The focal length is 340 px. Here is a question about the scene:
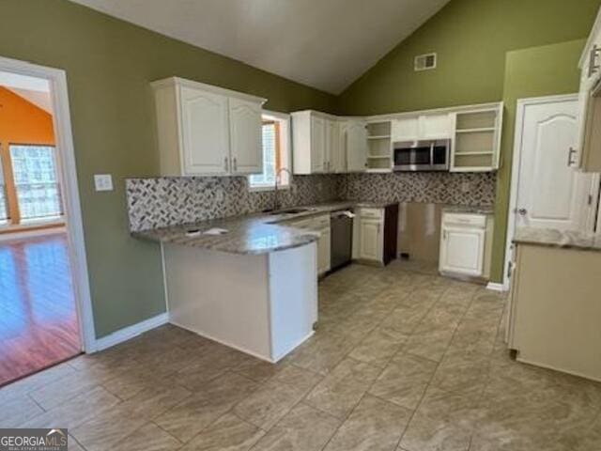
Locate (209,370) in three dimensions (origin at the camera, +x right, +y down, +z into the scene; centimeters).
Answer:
(-66, 105, 246)

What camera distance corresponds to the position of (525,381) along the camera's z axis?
7.51ft

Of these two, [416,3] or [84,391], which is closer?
[84,391]

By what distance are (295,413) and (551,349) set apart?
188cm

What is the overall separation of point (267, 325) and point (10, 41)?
255 centimetres

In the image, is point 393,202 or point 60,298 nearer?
point 60,298

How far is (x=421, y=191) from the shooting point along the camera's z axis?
5.11m

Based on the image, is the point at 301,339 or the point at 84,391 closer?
the point at 84,391

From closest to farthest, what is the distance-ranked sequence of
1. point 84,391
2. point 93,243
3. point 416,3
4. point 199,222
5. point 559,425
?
point 559,425, point 84,391, point 93,243, point 199,222, point 416,3

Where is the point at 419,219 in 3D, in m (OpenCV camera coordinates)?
(1.79, -0.09, 5.11)

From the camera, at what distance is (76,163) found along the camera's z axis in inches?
101

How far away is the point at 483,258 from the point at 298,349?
2.71m

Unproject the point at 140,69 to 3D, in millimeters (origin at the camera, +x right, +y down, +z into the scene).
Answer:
(-1376, -1336, 2914)

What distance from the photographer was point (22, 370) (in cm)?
250

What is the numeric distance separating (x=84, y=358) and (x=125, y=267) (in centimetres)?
76

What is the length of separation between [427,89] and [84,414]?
5.23 metres

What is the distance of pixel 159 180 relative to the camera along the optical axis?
314cm

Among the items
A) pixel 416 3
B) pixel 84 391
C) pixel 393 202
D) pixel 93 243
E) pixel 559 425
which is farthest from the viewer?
pixel 393 202

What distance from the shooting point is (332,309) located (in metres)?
3.49

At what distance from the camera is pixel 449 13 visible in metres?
4.58

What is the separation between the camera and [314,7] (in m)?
3.65

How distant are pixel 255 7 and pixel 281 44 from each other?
2.32 feet

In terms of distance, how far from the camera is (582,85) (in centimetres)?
255
